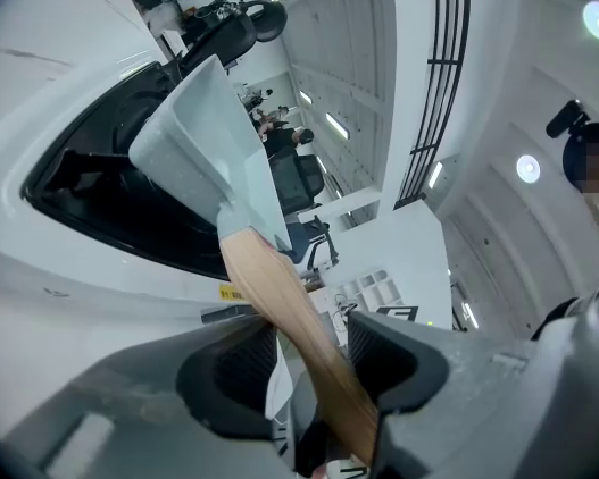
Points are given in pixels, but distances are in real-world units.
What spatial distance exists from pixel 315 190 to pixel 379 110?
6.210 ft

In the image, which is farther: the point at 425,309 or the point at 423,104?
the point at 425,309

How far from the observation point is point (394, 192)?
303.8cm

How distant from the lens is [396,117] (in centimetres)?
164.7

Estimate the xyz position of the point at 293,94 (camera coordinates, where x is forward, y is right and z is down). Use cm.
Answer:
(439.7, -21.9, -461.5)

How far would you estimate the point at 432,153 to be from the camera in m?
2.513

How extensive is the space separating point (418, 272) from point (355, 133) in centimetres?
320.4

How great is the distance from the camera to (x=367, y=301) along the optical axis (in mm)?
2984

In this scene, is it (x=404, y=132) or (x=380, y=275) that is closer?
(x=404, y=132)

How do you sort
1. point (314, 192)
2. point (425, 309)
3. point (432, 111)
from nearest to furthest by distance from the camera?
point (314, 192), point (432, 111), point (425, 309)

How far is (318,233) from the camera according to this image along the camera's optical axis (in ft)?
8.218

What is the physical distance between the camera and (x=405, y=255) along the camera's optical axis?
3199mm

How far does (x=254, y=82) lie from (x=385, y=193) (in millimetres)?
4968

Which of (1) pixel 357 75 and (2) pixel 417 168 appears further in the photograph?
(2) pixel 417 168

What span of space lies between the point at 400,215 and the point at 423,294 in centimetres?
182.4

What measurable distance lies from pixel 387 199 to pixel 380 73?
7.457 feet

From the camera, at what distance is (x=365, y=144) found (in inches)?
119.97

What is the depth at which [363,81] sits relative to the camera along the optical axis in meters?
1.967

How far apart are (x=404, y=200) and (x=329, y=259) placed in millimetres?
2728

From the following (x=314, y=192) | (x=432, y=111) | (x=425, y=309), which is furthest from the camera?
(x=425, y=309)

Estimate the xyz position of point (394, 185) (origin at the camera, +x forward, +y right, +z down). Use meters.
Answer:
(2.858, 1.795, -0.996)

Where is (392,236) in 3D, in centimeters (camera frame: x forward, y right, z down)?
(345.4, 202.7, -3.8)

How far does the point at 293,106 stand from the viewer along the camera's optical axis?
4.706 meters
